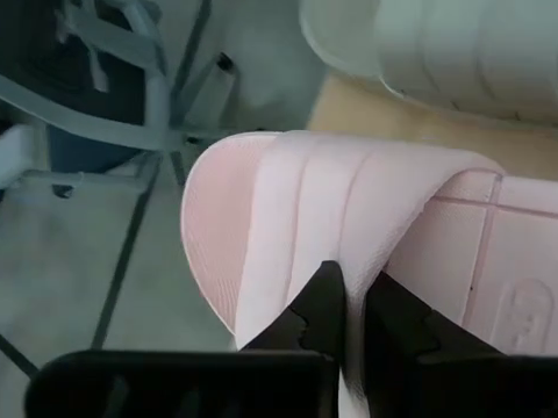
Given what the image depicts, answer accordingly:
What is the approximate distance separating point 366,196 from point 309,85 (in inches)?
52.35

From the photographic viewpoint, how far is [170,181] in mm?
1609

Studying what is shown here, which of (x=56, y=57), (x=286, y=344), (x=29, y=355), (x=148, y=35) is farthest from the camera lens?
(x=29, y=355)

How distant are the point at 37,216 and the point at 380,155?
2343mm

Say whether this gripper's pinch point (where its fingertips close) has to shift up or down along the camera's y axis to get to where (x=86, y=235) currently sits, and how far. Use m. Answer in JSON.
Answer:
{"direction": "down", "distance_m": 0.103}

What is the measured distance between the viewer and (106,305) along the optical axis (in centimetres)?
172.0

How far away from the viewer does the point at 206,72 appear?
150.7cm

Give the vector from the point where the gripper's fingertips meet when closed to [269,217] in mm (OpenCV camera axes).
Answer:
(-23, -17, 21)

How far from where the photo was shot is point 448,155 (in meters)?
0.097

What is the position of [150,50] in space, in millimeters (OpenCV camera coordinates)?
(-375, -467, 1145)

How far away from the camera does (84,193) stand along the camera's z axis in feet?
6.225

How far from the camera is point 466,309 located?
0.097 m

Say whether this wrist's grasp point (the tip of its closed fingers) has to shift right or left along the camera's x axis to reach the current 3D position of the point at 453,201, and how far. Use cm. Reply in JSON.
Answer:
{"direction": "right", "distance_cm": 2.7}

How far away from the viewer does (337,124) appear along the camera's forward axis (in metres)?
0.203

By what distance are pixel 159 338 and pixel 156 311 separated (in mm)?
106

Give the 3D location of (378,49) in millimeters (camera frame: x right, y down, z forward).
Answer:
(42, -67, 155)

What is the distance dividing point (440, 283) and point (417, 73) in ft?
0.297

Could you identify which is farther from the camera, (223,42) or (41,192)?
(41,192)

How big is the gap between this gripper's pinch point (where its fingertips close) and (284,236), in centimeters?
2.6

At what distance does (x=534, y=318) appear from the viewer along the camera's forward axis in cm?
9.2

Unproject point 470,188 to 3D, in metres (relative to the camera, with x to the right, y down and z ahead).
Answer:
(0.051, -0.005, 0.095)

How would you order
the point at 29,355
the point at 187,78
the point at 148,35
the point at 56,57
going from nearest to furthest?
the point at 56,57 < the point at 148,35 < the point at 187,78 < the point at 29,355

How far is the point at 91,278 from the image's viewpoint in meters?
1.791

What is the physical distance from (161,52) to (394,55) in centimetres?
117.3

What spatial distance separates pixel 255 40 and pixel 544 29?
5.035ft

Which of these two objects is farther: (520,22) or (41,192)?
(41,192)

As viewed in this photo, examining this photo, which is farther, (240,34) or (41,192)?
(41,192)
